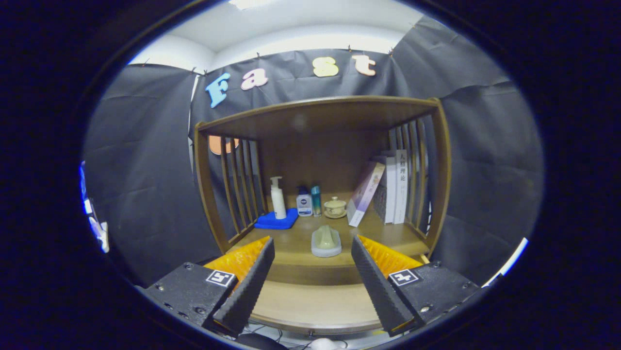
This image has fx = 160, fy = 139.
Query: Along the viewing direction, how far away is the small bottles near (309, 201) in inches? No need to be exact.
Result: 24 inches
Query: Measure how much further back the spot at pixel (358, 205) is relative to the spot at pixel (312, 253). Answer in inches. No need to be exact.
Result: 4 inches
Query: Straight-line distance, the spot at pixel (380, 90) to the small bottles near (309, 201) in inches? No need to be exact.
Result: 40 inches
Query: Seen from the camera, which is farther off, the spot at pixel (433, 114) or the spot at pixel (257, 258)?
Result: The spot at pixel (433, 114)
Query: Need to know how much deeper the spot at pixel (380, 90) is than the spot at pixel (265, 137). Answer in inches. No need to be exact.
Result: 13 inches
